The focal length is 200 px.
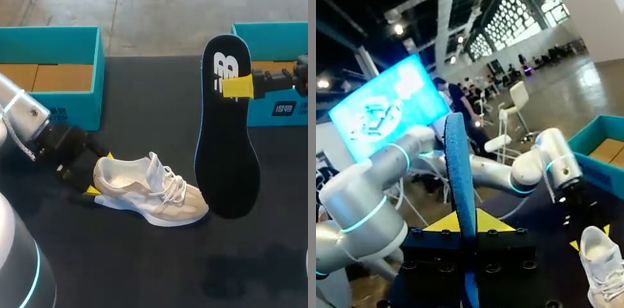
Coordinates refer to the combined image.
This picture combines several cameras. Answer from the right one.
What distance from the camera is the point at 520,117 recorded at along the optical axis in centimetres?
328.1

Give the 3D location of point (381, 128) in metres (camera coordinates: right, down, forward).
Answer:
(-0.817, -0.225, 1.713)

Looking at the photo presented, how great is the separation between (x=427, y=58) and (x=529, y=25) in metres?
3.962

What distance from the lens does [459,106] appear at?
2.891 metres

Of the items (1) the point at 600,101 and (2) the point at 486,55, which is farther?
(2) the point at 486,55

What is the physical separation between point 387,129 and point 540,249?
5.234ft

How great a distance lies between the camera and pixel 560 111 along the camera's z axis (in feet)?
11.451

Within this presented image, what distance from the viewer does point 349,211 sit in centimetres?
30.9

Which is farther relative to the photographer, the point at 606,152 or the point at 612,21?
the point at 612,21

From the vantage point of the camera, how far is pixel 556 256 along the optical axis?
0.540 metres

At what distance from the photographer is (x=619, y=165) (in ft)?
2.174

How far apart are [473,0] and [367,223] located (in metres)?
7.607

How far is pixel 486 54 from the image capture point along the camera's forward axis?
6.815 m

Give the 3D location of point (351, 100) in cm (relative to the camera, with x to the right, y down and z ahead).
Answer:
(-110.2, -47.3, 158.6)

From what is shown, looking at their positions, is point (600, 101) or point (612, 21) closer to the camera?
point (600, 101)

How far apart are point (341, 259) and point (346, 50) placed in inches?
232.64

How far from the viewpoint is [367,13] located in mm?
3735
